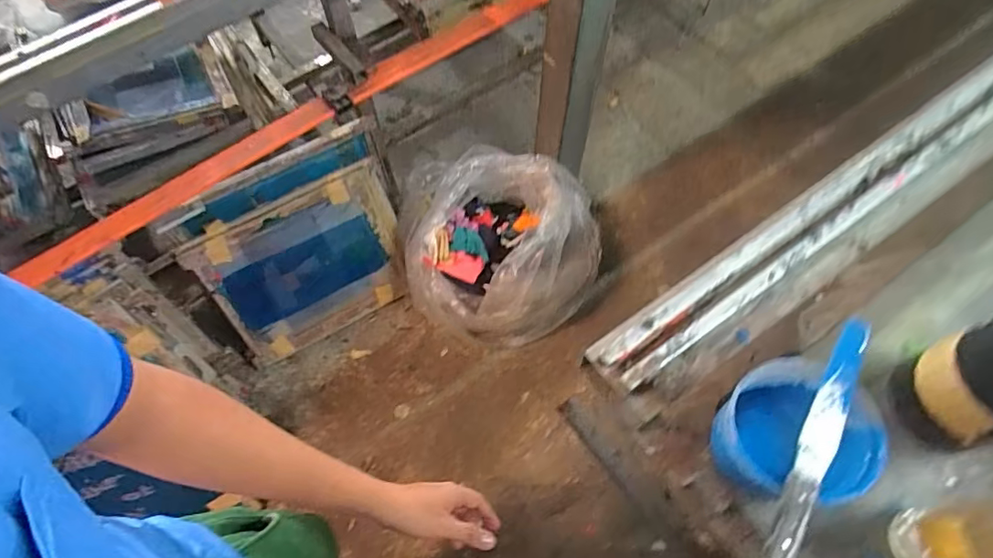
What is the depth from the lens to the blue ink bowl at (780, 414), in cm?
49.2
